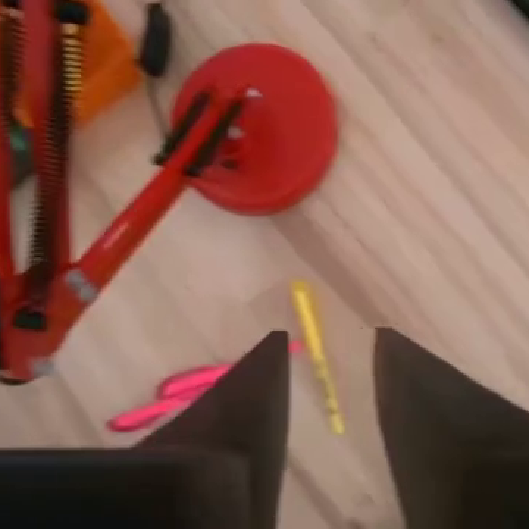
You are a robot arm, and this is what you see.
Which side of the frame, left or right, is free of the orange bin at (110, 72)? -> right
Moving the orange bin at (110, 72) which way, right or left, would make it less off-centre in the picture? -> right
